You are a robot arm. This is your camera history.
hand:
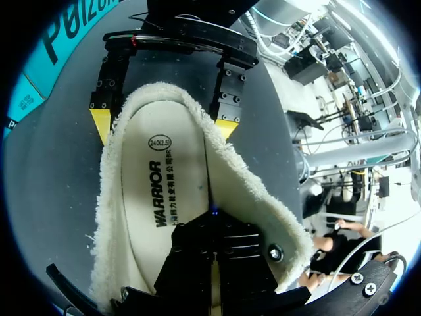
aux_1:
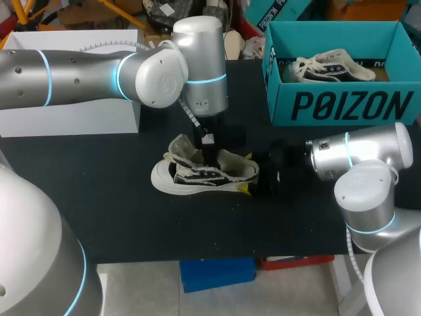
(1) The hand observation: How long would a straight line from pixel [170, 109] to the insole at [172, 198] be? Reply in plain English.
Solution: I'd say 6.8 centimeters.
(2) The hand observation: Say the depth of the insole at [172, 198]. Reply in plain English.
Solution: The insole at [172, 198] sits about 9.7 centimeters away.
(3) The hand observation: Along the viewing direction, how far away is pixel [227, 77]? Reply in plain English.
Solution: About 9.8 centimeters from the camera.
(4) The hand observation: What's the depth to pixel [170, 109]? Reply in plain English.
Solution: The camera is 10.1 centimeters from pixel [170, 109].
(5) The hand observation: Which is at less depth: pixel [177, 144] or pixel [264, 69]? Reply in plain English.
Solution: Pixel [177, 144] is nearer the lens.
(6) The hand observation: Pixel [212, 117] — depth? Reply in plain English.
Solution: The camera is 11.2 centimeters from pixel [212, 117].
